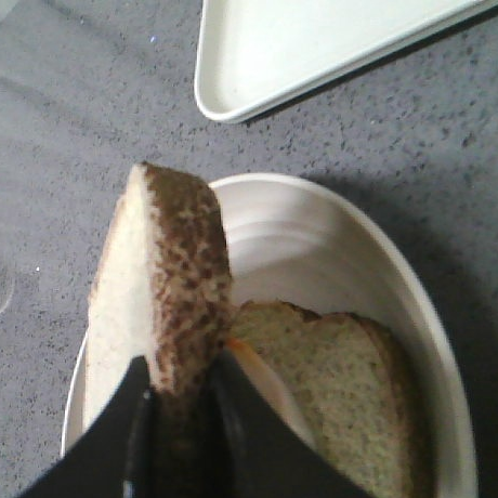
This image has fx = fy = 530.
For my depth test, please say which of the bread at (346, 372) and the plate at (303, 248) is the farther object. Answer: the plate
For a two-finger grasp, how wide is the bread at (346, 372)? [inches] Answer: 1.4 in
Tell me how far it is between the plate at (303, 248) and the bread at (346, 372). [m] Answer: 0.058 m
